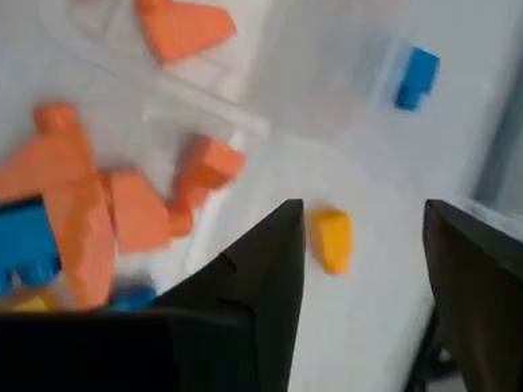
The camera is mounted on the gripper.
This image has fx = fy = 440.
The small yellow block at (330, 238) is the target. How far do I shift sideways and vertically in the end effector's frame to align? left: 4 mm, down: 165 mm
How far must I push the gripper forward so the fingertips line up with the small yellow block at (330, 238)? 259 mm
